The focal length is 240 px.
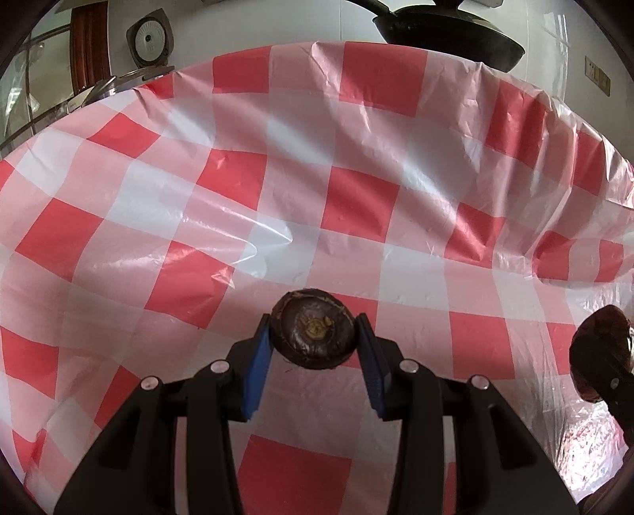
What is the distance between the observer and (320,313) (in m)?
0.108

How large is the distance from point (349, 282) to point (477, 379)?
0.423 feet

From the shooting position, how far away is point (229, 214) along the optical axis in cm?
18.3

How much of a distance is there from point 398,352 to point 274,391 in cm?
8.0

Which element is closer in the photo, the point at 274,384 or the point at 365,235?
the point at 274,384

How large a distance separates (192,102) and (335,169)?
150mm

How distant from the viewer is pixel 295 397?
12.4 cm

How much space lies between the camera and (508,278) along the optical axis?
0.184m

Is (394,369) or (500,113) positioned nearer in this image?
(394,369)

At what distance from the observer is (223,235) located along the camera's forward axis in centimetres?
17.8

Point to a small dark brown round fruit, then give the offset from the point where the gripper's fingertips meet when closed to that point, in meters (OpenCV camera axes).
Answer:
(313, 333), offset (-0.001, -0.003, -0.027)

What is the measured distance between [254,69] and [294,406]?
0.235 m

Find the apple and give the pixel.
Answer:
[609,322]

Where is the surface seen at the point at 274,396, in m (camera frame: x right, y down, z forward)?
(-0.024, 0.078, 0.124)

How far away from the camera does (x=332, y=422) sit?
0.371ft

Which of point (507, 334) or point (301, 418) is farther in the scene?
point (507, 334)

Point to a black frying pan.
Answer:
(448, 28)

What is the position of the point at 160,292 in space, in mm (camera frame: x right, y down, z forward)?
(-108, 22, 144)

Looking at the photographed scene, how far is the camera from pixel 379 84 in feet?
0.435

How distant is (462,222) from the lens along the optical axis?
7.24 inches
